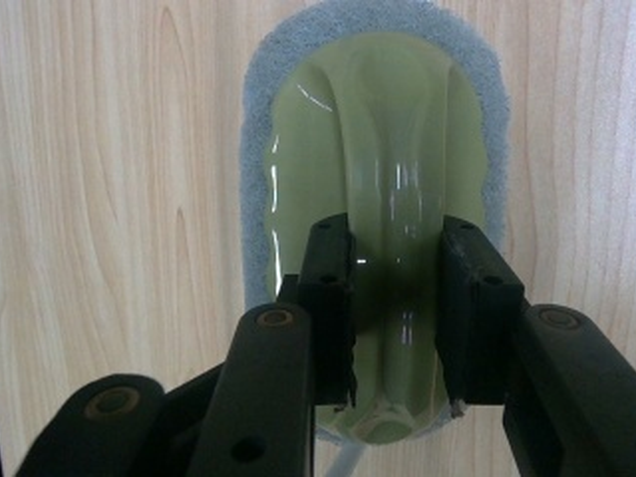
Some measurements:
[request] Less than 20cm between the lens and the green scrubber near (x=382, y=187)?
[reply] Yes.
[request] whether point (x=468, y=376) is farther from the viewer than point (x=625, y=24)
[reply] No.
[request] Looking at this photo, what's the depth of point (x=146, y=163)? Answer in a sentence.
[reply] It's roughly 23.7cm from the lens.
